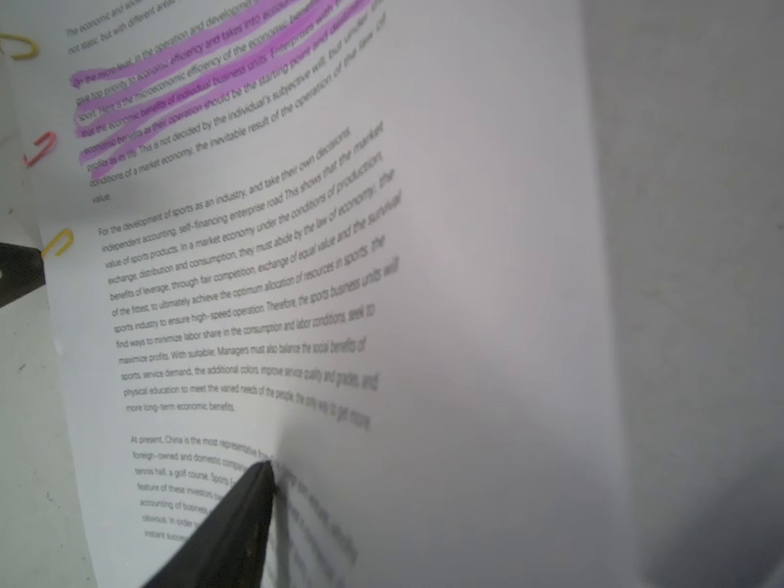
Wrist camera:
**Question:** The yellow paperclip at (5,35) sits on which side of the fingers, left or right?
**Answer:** Left

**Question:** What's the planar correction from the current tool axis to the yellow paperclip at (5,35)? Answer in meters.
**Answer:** 0.169 meters left, then 0.120 meters up

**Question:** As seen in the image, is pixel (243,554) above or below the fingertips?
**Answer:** Below

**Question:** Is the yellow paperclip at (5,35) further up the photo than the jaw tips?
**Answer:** Yes

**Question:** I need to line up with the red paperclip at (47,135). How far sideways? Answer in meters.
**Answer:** 0.144 meters left

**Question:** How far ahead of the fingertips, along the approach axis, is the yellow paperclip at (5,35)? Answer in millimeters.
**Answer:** 121 millimeters

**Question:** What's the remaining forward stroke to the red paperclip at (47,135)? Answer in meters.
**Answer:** 0.096 meters

